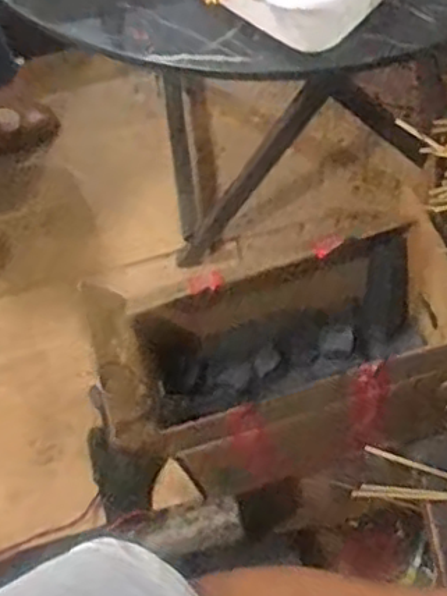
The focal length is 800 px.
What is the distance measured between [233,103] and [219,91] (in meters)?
0.033

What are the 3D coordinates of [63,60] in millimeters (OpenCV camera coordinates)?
(-297, -449, 1577)

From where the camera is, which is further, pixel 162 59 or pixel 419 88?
pixel 419 88

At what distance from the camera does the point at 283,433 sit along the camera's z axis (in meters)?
1.060

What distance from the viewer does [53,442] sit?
126.0 centimetres

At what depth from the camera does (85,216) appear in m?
1.367

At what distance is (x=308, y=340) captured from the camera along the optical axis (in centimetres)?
126.5

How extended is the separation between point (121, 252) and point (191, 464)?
0.439 meters

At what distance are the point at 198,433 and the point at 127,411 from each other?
0.355 feet

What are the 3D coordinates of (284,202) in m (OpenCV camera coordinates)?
(0.113, -0.172, 1.445)

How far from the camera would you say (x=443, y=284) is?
102.9 cm

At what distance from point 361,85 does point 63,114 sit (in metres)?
0.719

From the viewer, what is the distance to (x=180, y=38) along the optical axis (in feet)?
2.395

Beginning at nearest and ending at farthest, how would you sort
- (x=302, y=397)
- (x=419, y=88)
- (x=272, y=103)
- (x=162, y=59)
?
(x=162, y=59), (x=302, y=397), (x=419, y=88), (x=272, y=103)

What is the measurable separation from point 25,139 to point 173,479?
0.701 m

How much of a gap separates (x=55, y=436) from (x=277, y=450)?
361 mm

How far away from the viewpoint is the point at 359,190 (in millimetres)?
1447

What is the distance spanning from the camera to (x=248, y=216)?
1.442 metres

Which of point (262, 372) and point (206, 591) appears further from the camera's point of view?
point (262, 372)

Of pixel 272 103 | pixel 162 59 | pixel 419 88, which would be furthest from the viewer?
pixel 272 103

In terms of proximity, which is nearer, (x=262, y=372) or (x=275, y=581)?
(x=275, y=581)

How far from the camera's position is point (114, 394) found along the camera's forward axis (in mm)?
1011

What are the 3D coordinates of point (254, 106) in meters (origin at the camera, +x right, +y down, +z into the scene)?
(0.060, -0.352, 1.483)
